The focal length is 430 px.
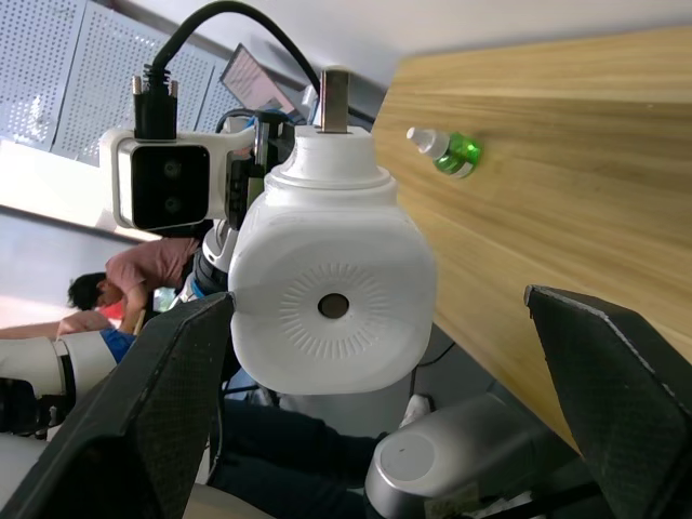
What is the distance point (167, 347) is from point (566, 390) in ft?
0.257

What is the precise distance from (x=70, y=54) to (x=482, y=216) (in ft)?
3.960

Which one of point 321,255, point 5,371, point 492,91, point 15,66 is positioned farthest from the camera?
point 15,66

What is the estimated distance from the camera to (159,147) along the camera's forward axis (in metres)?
0.193

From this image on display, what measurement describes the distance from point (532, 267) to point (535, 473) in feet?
0.785

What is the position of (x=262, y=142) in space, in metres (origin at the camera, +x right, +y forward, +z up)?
(-0.042, 0.207, 0.058)

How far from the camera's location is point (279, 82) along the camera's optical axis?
1099 millimetres

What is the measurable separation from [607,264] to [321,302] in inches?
10.38

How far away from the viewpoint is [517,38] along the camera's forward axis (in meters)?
0.457

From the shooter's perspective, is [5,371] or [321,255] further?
[5,371]

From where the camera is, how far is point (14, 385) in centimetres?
29.3

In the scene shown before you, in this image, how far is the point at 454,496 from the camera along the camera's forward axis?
0.409 meters

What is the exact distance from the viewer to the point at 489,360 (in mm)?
363

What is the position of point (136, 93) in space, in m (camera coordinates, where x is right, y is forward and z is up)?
(-0.100, 0.198, 0.079)

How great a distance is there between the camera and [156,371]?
6.4 centimetres

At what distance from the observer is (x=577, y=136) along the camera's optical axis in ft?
1.130

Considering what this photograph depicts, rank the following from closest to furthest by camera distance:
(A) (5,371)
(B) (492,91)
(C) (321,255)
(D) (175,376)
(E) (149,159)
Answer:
(D) (175,376) → (C) (321,255) → (E) (149,159) → (A) (5,371) → (B) (492,91)

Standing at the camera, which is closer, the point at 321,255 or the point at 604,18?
the point at 321,255

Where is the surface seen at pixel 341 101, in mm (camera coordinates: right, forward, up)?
(-2, 109, 41)

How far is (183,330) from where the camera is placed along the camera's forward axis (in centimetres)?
7.5

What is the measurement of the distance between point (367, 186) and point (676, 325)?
0.805 ft

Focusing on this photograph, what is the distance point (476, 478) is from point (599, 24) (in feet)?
1.425
